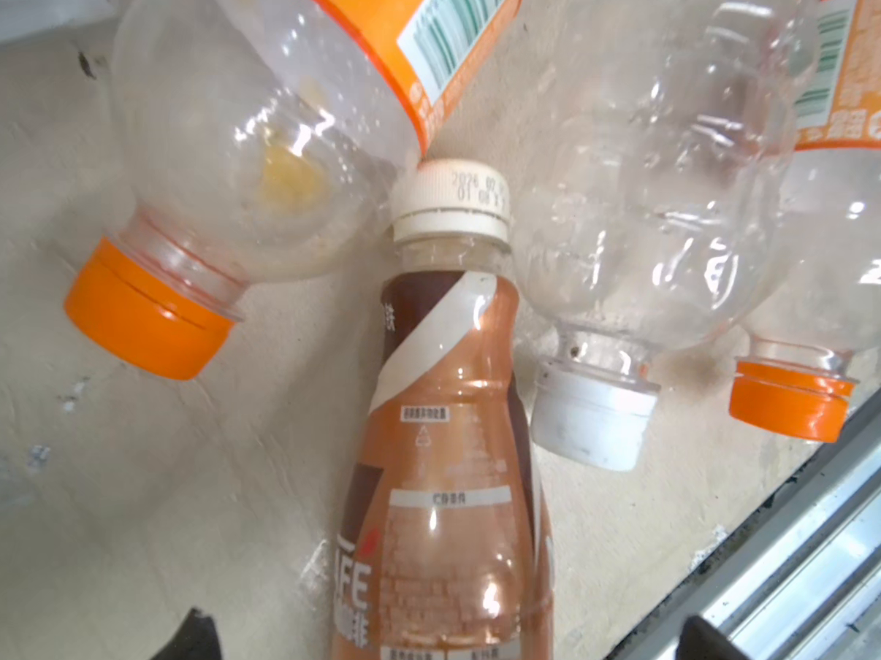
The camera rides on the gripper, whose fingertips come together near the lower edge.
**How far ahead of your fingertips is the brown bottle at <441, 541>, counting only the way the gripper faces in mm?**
18 mm more.

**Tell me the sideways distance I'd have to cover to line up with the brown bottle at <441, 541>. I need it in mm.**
Probably 3 mm to the left.

